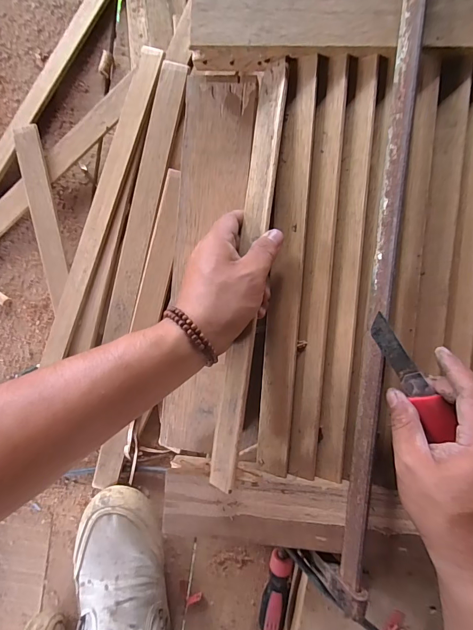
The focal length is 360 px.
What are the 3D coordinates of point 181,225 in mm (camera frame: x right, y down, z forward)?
(-56, -91, 363)

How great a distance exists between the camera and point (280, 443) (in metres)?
0.336

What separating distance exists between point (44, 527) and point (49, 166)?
1.498 ft

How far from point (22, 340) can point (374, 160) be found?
0.453 meters

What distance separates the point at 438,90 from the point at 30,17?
0.483m

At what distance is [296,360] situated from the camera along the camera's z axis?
1.095ft

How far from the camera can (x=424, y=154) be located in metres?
0.308

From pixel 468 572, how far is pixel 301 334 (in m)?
0.202

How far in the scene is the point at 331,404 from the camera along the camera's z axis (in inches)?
13.14

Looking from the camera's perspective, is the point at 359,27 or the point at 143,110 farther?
the point at 143,110

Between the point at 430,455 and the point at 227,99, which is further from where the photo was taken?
the point at 227,99

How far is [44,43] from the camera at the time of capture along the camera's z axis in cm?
44.2

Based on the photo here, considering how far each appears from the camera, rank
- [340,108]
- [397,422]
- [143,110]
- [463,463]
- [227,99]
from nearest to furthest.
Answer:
[463,463] < [397,422] < [340,108] < [227,99] < [143,110]

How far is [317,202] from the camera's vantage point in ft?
1.066

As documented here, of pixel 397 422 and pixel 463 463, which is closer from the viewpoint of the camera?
pixel 463 463

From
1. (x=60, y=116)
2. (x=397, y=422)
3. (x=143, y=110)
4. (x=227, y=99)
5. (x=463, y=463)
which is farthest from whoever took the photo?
(x=60, y=116)

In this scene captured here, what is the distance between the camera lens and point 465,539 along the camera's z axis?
0.768 ft

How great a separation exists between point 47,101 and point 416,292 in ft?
1.550

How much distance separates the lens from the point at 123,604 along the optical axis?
0.410m

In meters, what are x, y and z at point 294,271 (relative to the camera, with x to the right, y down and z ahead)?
(0.053, -0.040, 0.325)

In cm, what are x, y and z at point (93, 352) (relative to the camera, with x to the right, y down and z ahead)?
(-10.3, 2.7, 25.6)

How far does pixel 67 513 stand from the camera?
464 mm

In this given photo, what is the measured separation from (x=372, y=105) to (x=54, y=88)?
373mm
